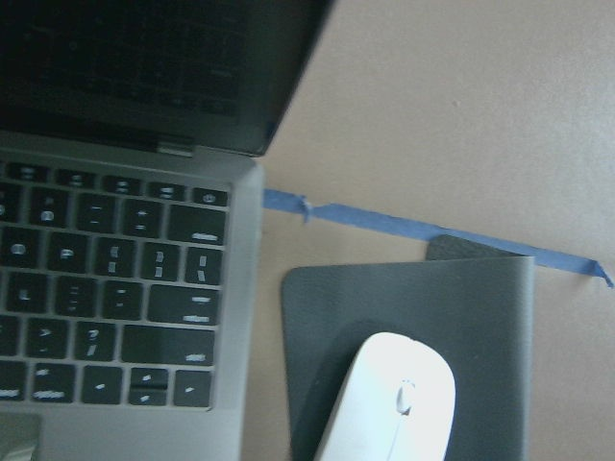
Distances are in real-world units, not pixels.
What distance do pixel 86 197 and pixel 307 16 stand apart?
14.6 centimetres

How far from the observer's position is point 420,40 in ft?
0.817

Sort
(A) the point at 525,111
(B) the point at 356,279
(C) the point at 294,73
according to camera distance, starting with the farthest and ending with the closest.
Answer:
(A) the point at 525,111
(B) the point at 356,279
(C) the point at 294,73

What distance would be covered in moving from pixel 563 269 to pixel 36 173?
0.922 feet

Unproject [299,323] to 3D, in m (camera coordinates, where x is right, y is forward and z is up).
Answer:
(-0.004, 0.224, -0.045)

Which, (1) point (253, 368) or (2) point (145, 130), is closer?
(2) point (145, 130)

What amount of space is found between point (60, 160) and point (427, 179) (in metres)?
0.182

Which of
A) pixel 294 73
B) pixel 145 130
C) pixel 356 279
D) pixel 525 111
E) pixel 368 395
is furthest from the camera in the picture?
pixel 525 111

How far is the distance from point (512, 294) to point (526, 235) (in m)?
0.040

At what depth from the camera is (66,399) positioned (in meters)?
0.193

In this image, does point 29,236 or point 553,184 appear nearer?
point 29,236

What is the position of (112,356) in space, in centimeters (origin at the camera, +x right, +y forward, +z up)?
(-8.6, 19.8, -5.5)

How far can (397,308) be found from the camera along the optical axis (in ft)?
0.773

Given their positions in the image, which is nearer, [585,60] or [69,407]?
[69,407]

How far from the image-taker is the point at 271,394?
0.724 ft

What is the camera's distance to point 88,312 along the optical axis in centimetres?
19.6

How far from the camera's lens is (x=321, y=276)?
0.749 feet

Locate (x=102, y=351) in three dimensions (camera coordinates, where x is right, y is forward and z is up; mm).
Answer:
(-91, 197, -52)

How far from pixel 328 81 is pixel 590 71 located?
0.170m

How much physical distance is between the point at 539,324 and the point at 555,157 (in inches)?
3.88

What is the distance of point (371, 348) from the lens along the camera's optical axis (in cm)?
21.8

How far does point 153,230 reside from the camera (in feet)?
0.669

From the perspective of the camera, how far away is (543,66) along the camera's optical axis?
10.51 inches
